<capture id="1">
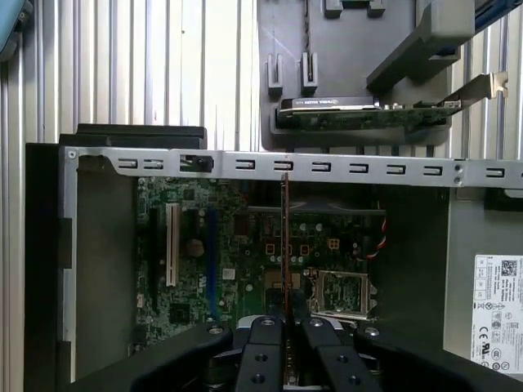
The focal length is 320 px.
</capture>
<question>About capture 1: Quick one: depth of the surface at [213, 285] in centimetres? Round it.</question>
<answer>The z-distance from the camera to the surface at [213, 285] is 35 centimetres.</answer>
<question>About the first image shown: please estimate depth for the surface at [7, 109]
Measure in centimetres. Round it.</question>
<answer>Looking through the camera, the surface at [7, 109] is about 35 centimetres away.</answer>
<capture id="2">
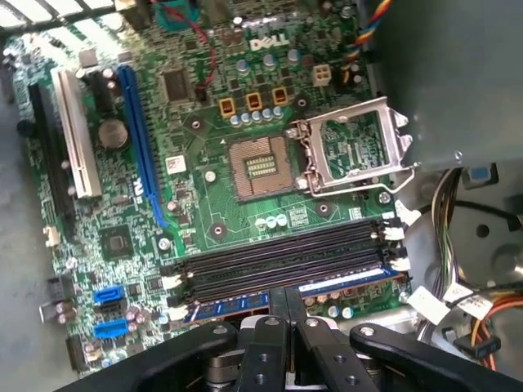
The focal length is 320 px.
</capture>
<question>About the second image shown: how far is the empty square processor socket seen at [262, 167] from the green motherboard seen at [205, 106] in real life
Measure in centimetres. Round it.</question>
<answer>As the crow flies, the green motherboard seen at [205, 106] to the empty square processor socket seen at [262, 167] is 6 centimetres.</answer>
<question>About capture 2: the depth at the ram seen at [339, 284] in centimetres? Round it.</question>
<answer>Seen from the camera, the ram seen at [339, 284] lies at a depth of 20 centimetres.</answer>
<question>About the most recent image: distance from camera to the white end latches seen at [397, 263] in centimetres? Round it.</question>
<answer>Relative to the camera, the white end latches seen at [397, 263] sits at a depth of 21 centimetres.</answer>
